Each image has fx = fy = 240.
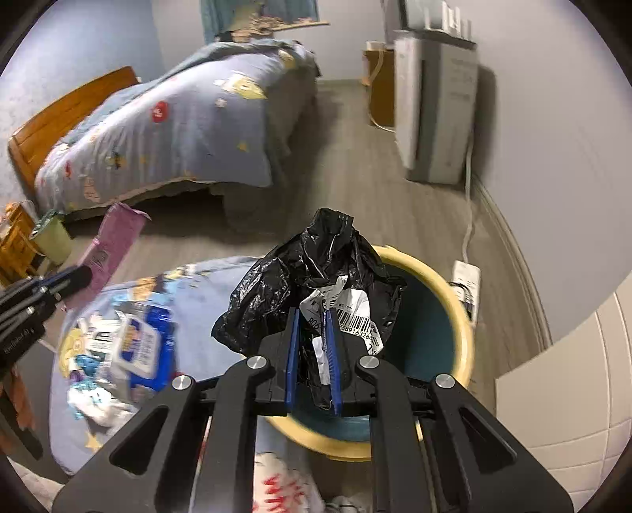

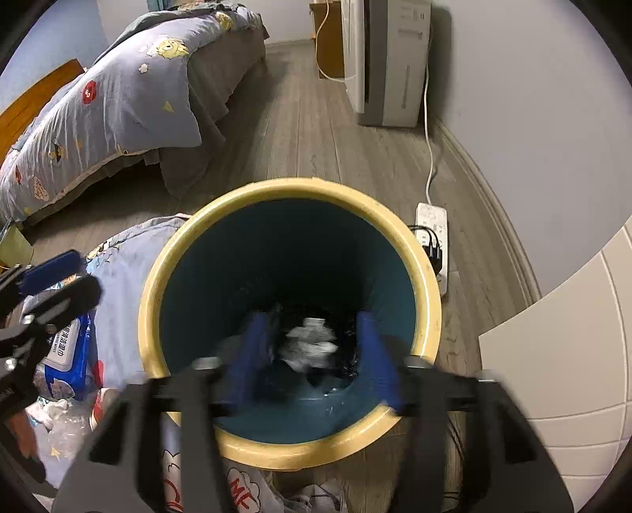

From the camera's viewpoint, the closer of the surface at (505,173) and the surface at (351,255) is the surface at (351,255).
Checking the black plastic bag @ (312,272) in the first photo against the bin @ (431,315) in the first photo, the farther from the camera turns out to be the bin.
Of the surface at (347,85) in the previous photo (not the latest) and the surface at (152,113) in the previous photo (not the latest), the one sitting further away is the surface at (347,85) in the previous photo (not the latest).
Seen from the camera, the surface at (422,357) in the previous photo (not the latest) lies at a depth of 33.0 centimeters.
